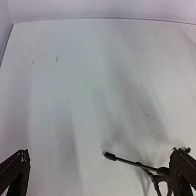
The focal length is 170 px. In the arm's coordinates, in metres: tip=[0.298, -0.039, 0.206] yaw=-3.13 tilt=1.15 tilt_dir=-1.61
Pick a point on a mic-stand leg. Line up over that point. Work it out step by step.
Mic-stand leg: pixel (138, 164)
Where the gripper would land: (86, 183)
Gap right in the picture ≈ 0.096 m
Gap up in the picture ≈ 0.034 m
Picture right, in the arm's axes = (cos(yaw), sin(yaw)) = (cos(-3.13), sin(-3.13)) = (-1.000, -0.012)
Picture up, in the arm's axes = (-sin(yaw), cos(yaw)) = (0.012, -1.000)
Move = gap right · picture right + gap up · picture up = 0.096 · (-1.000, -0.012) + 0.034 · (0.012, -1.000) = (-0.096, -0.035) m
New position = tip + move = (0.298, -0.039) + (-0.096, -0.035) = (0.202, -0.074) m
Length of the move = √((-0.096)² + (-0.035)²) = 0.102 m
Lined up before moving (within 0.02 m)? 0.102 ≥ 0.02, so no
